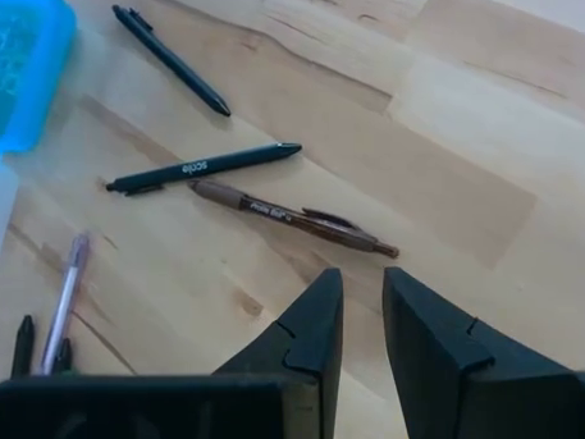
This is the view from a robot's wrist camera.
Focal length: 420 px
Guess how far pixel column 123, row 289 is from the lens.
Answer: 289 mm.
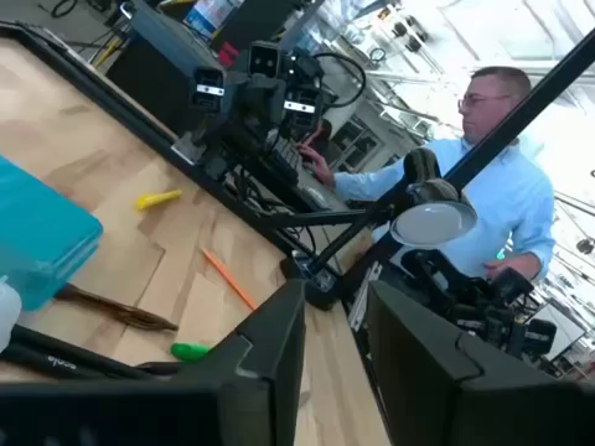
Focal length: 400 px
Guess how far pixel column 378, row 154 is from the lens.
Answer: 3435 mm.
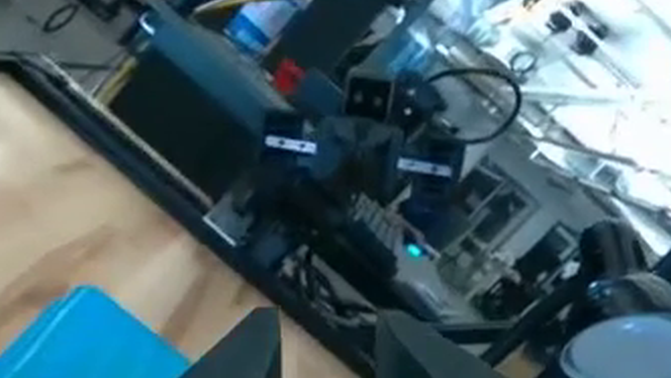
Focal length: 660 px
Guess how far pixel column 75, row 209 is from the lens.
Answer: 575 mm.
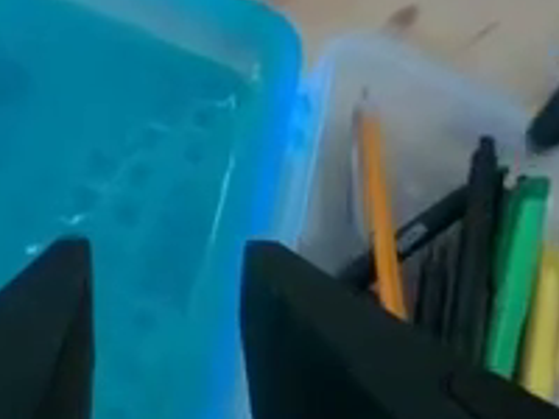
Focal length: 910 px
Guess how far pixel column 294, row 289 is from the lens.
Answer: 94 mm.
